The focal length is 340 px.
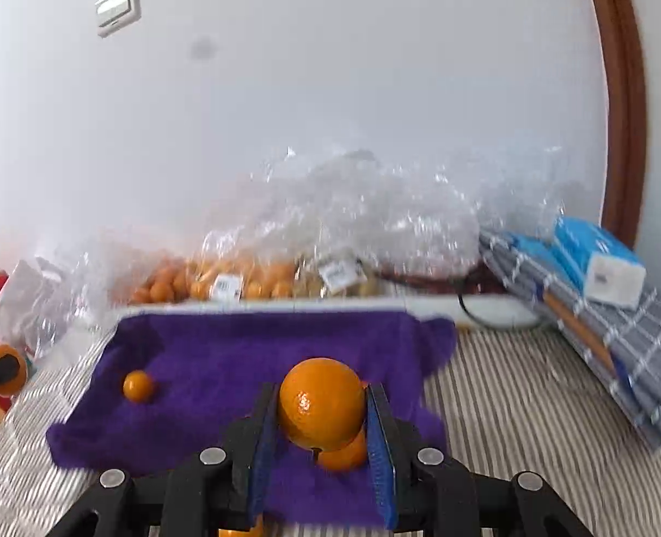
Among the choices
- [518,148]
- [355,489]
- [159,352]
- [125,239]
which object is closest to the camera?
[355,489]

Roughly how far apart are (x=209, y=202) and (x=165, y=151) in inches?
4.62

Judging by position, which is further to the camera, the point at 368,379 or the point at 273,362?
the point at 273,362

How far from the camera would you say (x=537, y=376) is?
276 millimetres

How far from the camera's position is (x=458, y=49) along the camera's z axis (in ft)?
1.244

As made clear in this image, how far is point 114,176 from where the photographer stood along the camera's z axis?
0.487 meters

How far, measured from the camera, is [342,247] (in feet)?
1.416

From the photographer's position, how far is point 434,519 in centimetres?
4.9

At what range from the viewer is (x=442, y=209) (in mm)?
423

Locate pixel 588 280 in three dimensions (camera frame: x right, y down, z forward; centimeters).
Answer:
(28.9, 0.3, 29.4)

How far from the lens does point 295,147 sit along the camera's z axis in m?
0.463

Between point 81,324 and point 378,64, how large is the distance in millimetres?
530

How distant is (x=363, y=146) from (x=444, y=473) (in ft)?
1.484

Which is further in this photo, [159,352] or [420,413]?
[159,352]

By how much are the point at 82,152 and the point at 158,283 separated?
0.306 m

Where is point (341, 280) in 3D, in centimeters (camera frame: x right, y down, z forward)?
(1.3, 1.4, 40.8)

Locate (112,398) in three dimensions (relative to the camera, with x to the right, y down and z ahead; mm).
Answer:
(-240, 137, 291)

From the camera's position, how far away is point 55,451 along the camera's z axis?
0.213m

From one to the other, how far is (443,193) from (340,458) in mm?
345

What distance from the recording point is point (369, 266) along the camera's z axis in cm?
44.8

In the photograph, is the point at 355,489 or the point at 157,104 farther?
the point at 157,104

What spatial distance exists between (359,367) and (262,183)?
309 mm

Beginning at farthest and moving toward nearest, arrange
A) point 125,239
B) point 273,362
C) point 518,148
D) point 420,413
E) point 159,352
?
point 125,239 > point 518,148 > point 159,352 > point 273,362 > point 420,413
